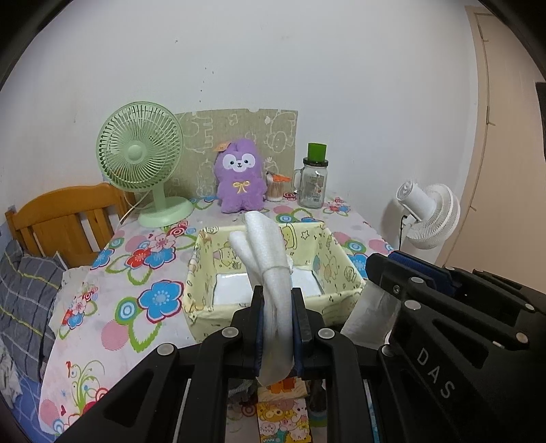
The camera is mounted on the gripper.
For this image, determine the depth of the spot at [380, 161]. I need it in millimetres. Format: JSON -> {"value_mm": 725}
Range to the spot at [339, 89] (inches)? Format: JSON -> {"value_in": 21.8}
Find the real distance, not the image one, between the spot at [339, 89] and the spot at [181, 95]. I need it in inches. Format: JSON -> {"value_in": 20.1}
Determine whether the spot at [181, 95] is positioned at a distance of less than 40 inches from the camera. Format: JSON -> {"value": true}
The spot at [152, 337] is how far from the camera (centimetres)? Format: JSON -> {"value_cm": 24.3}
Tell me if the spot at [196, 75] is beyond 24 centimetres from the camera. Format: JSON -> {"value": true}
